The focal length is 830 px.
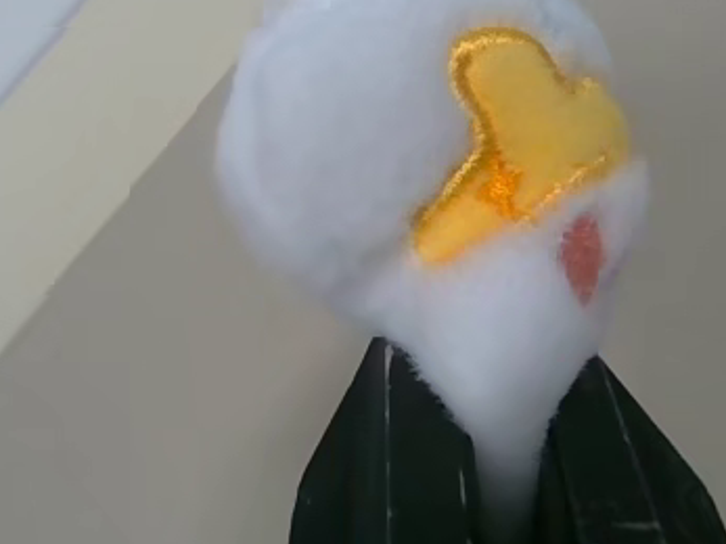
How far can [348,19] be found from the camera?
76 millimetres

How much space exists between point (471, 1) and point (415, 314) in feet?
0.103

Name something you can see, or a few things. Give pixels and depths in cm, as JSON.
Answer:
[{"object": "white plush toy", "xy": [432, 147], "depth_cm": 7.5}]

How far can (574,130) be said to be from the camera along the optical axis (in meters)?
0.077

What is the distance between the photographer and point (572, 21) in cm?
8.9

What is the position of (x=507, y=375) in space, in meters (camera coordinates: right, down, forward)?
(0.012, 0.009, 0.069)

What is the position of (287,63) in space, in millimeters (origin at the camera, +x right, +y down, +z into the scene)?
(-7, -19, 75)

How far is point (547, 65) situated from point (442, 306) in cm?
2.6

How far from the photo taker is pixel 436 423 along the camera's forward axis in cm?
6.8

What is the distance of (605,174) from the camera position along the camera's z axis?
0.254 feet

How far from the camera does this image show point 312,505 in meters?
0.065

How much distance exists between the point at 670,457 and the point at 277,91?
0.153 feet

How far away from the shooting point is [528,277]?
7.2 centimetres

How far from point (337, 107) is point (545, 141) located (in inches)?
0.76

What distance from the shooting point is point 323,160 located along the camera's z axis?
0.075 meters
